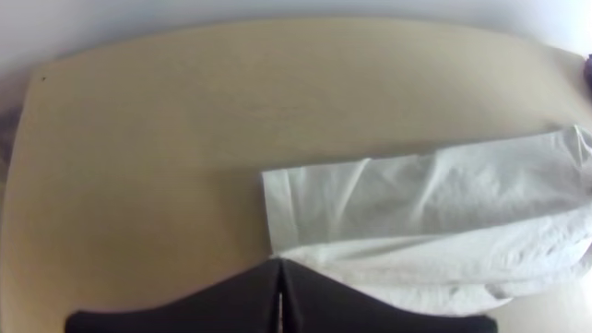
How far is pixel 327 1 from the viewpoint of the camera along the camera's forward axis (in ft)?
1.601

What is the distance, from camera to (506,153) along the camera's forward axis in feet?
1.057

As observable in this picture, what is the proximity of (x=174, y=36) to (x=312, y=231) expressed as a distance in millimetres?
278

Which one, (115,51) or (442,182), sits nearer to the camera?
(442,182)

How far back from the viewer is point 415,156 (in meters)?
0.301

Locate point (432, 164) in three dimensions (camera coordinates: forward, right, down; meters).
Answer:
(0.298, 0.137, -0.003)

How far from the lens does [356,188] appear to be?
0.909ft

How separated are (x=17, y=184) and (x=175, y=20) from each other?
34.2 cm

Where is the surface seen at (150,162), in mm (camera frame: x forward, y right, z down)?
(266, -130, -5)

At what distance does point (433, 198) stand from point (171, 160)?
241 millimetres

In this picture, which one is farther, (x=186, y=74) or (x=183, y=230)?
(x=186, y=74)

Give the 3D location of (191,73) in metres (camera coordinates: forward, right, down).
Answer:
(0.317, -0.110, -0.101)

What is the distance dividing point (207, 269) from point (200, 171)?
8.6 cm

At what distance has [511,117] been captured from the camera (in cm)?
35.3

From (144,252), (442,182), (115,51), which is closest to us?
(144,252)

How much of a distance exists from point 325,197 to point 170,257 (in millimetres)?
138

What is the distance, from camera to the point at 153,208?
0.248m

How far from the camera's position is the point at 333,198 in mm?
270

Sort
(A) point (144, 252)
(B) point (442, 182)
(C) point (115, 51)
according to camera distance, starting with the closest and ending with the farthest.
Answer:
(A) point (144, 252), (B) point (442, 182), (C) point (115, 51)

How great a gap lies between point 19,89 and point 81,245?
0.461m

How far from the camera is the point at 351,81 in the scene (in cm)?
33.5

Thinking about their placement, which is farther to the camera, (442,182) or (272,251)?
(442,182)

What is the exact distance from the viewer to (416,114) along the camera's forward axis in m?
0.326
